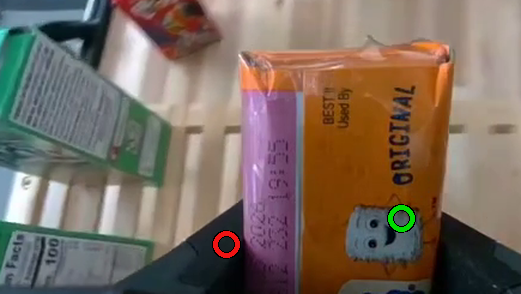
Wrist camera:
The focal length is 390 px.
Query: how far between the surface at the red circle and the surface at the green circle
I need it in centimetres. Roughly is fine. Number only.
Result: 3
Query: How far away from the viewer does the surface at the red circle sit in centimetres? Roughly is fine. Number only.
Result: 7
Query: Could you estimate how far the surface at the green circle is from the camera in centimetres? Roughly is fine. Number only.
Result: 7
